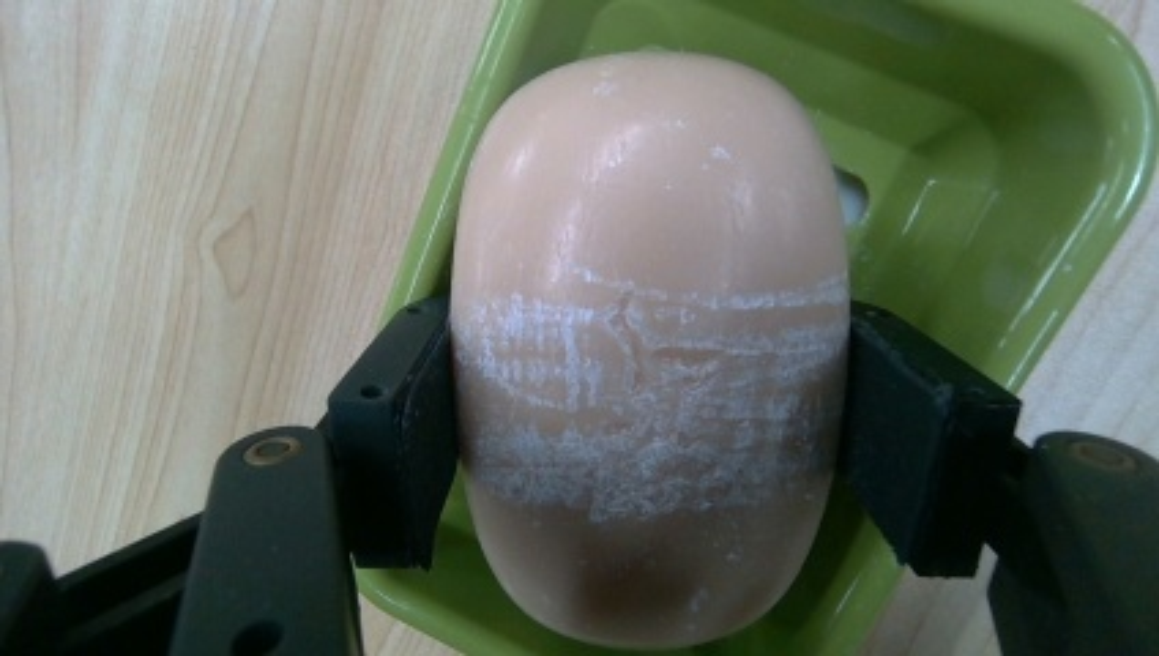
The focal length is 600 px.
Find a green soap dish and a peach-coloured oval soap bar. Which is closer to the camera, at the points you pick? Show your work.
Green soap dish: pixel (979, 99), depth ≈ 9.2 cm
Peach-coloured oval soap bar: pixel (649, 291), depth ≈ 6.3 cm
Compare the depths: 6.3 < 9.2
Closer to the camera: peach-coloured oval soap bar
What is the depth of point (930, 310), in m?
0.102
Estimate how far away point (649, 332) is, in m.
0.065
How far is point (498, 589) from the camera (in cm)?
11.1
